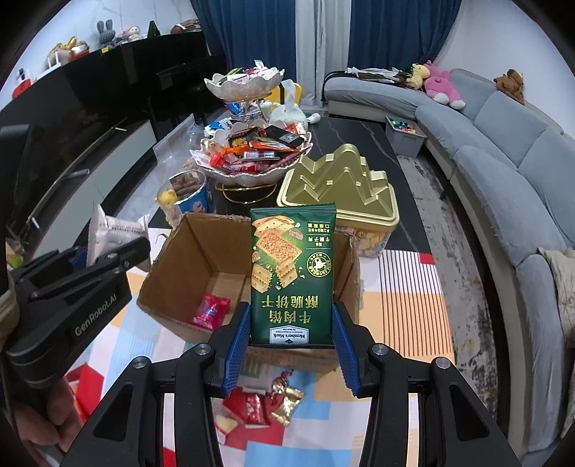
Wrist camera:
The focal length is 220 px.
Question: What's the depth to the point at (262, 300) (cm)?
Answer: 11.7cm or so.

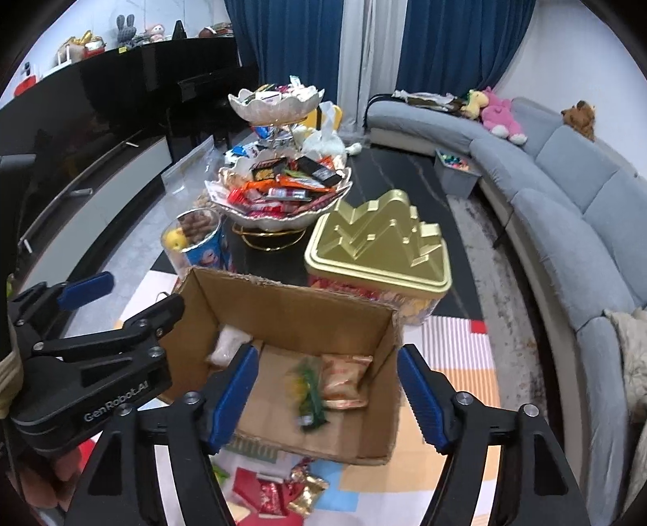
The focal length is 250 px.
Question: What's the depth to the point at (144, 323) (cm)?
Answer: 10.5cm or so.

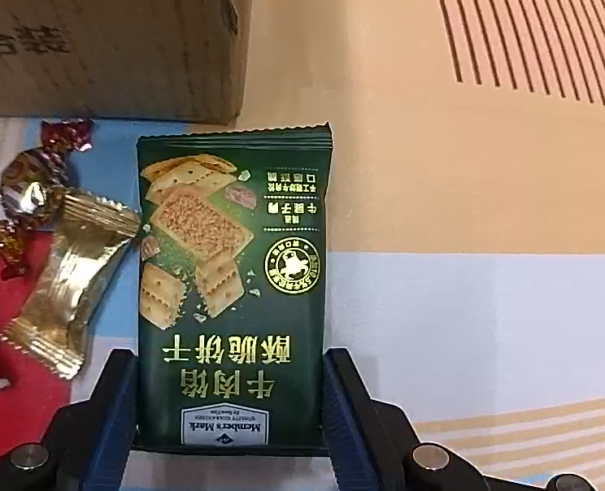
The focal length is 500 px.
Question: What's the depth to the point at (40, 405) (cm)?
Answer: 14.7cm or so.

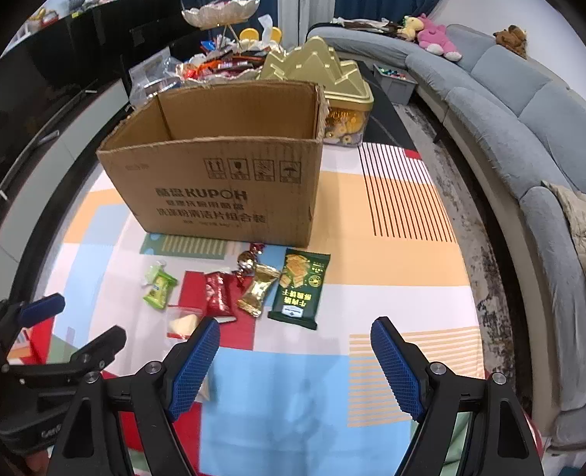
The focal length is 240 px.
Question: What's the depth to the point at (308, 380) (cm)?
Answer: 21.1cm or so.

